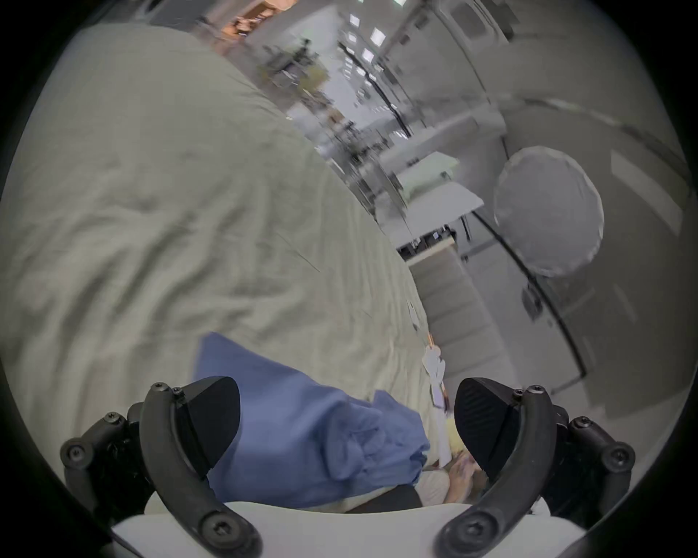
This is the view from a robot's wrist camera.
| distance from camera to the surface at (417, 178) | 149.7 in |
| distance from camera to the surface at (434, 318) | 42.2 in |
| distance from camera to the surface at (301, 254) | 13.9 in |
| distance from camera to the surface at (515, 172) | 38.1 in |
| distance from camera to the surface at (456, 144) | 192.4 in |
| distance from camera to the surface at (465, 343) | 35.0 in |
